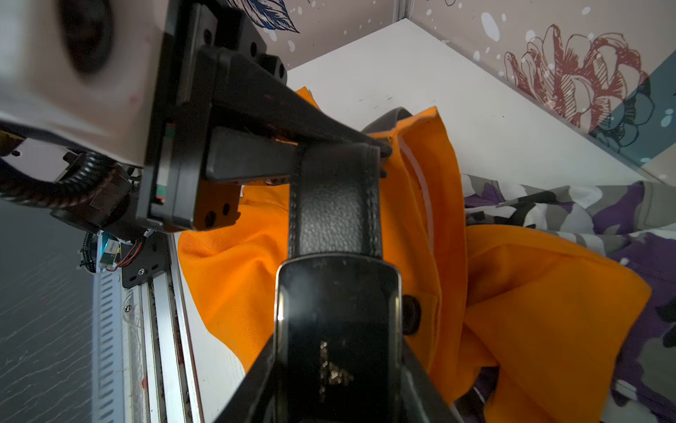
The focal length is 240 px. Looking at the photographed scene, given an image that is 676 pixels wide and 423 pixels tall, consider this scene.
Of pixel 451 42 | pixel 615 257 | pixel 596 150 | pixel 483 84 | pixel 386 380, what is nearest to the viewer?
pixel 386 380

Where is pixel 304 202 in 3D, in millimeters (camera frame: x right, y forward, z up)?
(-12, 90, 2)

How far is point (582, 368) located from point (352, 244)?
10.90 inches

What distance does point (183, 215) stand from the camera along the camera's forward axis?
100 millimetres

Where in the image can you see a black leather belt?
(334, 208)

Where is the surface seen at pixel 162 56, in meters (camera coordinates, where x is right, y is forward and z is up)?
(-0.066, 0.089, 0.053)

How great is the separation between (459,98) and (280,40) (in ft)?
1.509

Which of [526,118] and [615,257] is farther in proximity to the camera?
[526,118]

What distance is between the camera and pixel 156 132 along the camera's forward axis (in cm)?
9.7

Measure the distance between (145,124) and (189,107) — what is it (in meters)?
0.017

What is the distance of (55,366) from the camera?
1.104ft

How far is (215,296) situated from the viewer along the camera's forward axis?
0.944ft

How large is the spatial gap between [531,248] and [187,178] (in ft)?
1.027

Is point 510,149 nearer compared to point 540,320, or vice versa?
point 540,320

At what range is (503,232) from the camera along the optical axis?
10.33 inches

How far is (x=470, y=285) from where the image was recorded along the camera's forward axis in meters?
0.262

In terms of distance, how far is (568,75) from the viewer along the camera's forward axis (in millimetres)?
437

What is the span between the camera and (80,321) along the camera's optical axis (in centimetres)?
36.2
